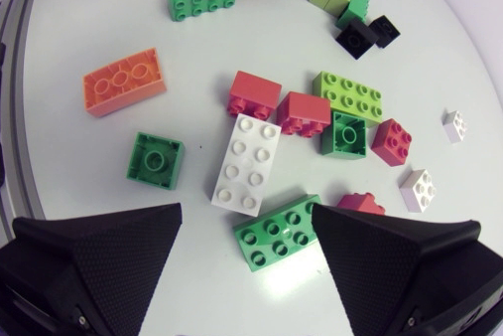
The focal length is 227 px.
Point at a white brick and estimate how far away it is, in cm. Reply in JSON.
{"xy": [247, 164], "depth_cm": 14.6}
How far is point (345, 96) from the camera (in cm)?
16.4
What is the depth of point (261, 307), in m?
0.147
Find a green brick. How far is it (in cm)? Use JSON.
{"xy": [278, 231], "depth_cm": 13.9}
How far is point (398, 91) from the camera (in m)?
0.208
